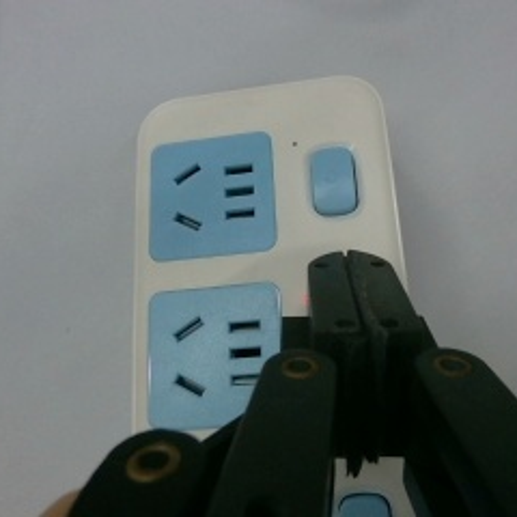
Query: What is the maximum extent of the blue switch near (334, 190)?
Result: 0.019 m
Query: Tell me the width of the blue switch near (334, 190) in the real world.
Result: 0.012 m
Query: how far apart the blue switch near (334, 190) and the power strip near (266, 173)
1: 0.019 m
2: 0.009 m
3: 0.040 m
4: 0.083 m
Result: 1: 0.019 m
